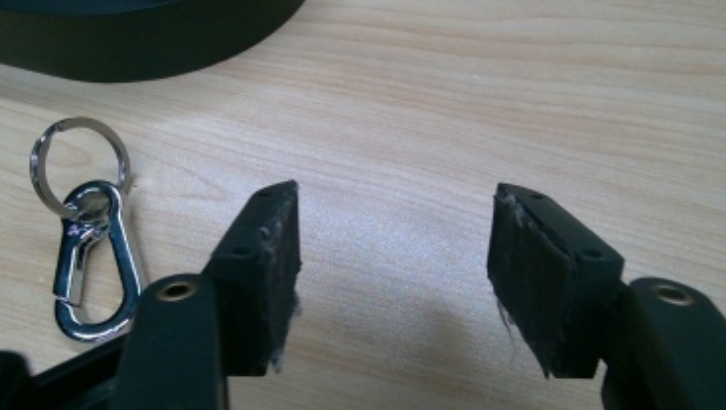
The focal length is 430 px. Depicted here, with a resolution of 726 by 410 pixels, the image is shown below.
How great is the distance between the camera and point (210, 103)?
0.156m

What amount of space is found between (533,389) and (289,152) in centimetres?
10.3

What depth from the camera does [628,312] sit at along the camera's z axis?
0.066 m

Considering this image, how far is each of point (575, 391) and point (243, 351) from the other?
91 millimetres

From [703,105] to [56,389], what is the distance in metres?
0.215

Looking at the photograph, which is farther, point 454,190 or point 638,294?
point 454,190

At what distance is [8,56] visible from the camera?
155mm

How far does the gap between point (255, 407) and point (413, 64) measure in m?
0.132

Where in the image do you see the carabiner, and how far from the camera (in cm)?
(91, 261), 12.6 cm

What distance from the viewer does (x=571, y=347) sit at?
0.072 metres

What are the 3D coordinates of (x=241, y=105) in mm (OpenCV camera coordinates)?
(-45, -37, 157)

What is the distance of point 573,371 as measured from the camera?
74mm

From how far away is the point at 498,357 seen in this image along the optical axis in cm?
11.8

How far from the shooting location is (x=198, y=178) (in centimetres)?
14.1

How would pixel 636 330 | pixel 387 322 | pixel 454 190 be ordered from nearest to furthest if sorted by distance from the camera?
pixel 636 330 → pixel 387 322 → pixel 454 190

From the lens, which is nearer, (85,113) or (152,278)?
(152,278)

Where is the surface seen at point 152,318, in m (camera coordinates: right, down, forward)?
(-0.030, 0.016, 0.062)

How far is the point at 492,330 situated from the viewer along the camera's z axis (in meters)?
0.122
